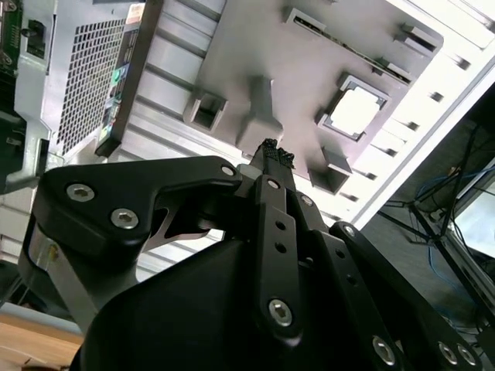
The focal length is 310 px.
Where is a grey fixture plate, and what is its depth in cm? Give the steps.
Position in the image: (253, 44)
Edge pixels: (216, 31), (393, 110)
Size in pixels = √((393 − 216)² + (110 − 31)²) = 194 px
Actual size ≈ 21.6 cm
Depth = focal length × actual size / size in pixels = 310 × 21.6 / 194 = 34.5 cm
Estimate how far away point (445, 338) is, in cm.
8.2
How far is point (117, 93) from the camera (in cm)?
33.3
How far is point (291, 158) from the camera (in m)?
0.168
